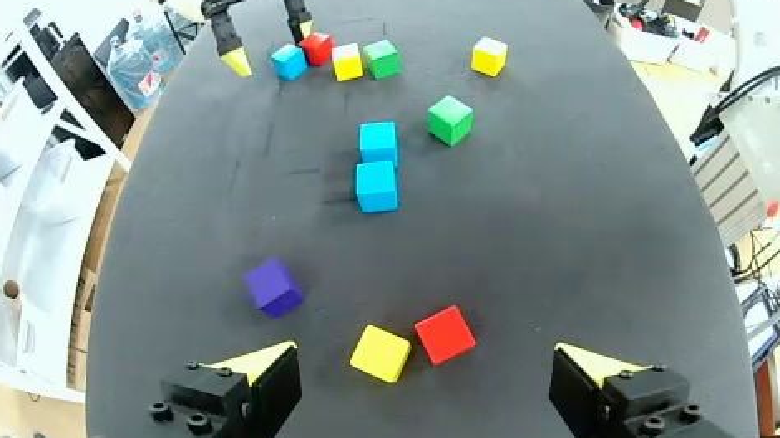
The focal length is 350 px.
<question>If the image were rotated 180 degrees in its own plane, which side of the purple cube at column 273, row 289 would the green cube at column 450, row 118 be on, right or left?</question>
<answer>Left.</answer>
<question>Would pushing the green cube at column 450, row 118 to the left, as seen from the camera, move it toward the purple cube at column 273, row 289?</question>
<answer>Yes.</answer>
